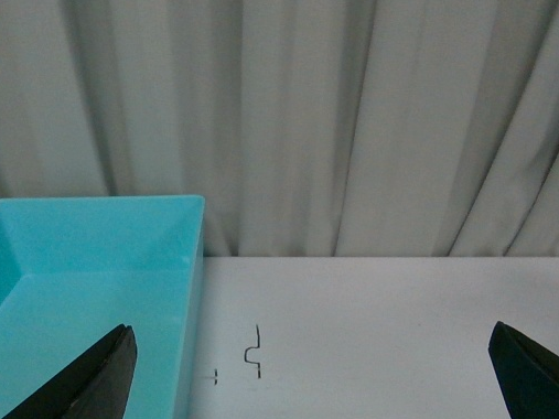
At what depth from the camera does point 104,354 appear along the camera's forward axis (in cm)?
8.3

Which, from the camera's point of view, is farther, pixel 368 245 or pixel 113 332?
pixel 368 245

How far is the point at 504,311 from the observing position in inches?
19.76

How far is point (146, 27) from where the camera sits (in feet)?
1.40

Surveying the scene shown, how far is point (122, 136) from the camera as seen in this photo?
0.49 metres

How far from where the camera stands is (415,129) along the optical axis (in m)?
0.49

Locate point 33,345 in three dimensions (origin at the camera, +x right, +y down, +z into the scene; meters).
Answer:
(-0.247, 0.137, 0.425)

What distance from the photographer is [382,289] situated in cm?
52.8

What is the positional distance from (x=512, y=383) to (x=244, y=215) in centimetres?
46.3

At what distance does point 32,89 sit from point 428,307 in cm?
48.7

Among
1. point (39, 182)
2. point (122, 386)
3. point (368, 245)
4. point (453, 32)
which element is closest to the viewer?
point (122, 386)

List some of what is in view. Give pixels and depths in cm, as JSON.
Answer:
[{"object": "turquoise bin", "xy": [34, 296], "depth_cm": 49.0}]

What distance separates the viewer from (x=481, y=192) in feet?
1.78

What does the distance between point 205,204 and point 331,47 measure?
0.23m

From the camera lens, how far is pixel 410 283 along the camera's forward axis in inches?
21.30

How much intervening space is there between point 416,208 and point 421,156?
0.07 metres

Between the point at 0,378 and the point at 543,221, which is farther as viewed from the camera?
the point at 543,221

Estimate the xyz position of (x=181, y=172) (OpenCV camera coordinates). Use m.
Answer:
(-0.113, -0.042, 0.508)
